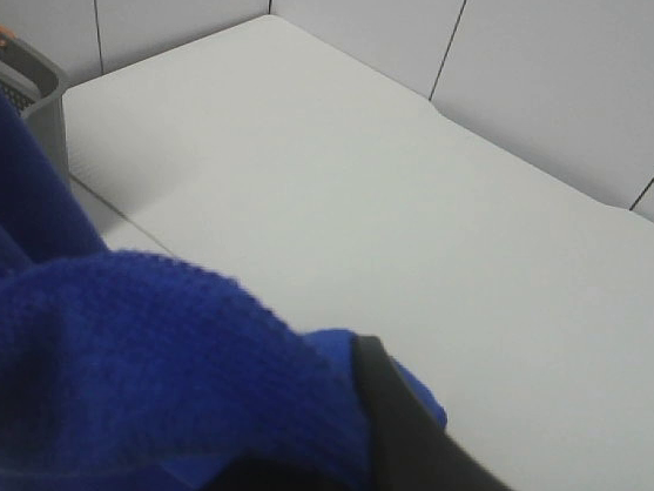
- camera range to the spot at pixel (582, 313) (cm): 76.6
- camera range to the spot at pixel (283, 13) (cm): 115.9
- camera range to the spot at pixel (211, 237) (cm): 76.4
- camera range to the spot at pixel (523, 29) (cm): 86.8
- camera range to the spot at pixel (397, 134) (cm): 98.9
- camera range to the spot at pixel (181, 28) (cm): 103.4
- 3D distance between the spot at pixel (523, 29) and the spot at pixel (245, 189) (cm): 47.6
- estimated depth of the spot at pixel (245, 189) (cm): 83.5
